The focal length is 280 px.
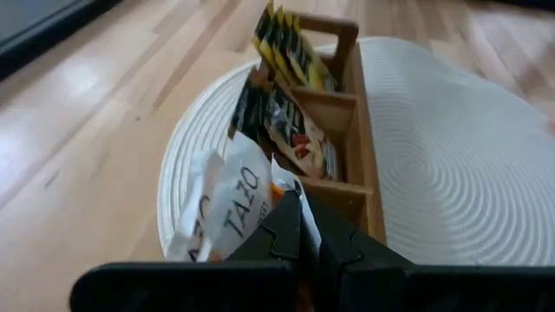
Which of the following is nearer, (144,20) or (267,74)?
(267,74)

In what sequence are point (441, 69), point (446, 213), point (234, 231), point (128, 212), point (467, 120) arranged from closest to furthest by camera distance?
point (234, 231) < point (128, 212) < point (446, 213) < point (467, 120) < point (441, 69)

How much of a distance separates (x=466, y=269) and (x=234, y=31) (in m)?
0.351

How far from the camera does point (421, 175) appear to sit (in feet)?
0.714

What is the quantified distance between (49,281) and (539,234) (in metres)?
0.305

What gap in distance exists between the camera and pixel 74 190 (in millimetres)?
181

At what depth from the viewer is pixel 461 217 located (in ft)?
0.643

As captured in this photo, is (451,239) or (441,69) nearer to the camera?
(451,239)

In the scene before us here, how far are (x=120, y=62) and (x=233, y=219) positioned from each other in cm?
25.7

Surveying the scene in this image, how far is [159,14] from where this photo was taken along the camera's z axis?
0.346 m

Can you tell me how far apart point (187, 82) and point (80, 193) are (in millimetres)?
133

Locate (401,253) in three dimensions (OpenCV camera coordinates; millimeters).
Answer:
(76, 60, 175)

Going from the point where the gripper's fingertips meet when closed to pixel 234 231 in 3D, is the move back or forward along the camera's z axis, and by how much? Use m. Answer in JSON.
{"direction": "back", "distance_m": 0.019}

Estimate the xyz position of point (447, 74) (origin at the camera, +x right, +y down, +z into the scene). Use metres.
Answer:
(0.193, -0.096, 0.319)

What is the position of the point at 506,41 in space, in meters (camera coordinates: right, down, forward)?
(0.322, -0.166, 0.393)

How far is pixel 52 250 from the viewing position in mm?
156

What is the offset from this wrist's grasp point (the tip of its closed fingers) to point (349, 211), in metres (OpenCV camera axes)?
(0.027, 0.008, 0.036)

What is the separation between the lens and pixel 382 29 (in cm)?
37.9

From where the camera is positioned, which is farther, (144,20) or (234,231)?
(144,20)

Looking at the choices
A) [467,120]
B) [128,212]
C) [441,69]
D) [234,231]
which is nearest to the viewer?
[234,231]

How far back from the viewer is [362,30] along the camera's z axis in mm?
372

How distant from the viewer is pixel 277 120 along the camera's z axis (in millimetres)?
160

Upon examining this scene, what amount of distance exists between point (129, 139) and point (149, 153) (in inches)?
0.89

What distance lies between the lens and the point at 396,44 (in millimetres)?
353

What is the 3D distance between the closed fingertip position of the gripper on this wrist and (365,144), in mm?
77

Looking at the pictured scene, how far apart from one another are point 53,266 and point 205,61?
0.706 ft

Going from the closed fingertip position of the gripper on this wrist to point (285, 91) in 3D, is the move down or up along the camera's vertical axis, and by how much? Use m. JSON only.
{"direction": "up", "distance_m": 0.062}
